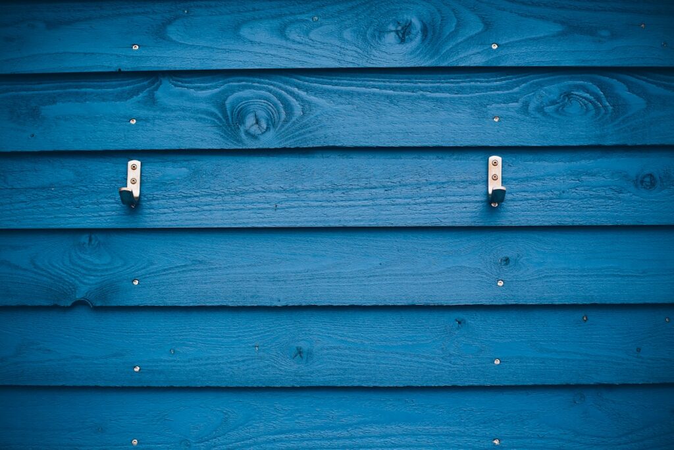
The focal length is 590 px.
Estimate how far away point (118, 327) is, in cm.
98.0
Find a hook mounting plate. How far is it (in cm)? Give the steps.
Position in the image: (495, 181)
Edges: (495, 155), (495, 206)
Size in pixels = 206 − 155 = 51 px
Real size ≈ 8.3 cm
Depth = focal length × real size ÷ size in pixels = 590 × 8.3 ÷ 51 = 96.0 cm
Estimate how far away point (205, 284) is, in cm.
97.6
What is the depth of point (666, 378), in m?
0.959
